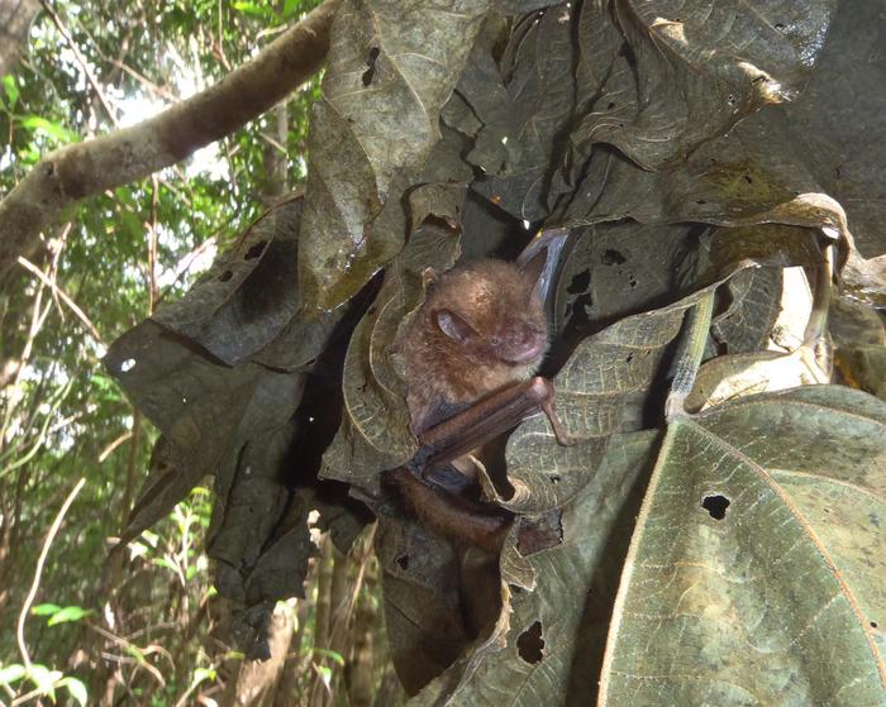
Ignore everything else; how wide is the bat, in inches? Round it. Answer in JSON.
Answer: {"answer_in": 1}
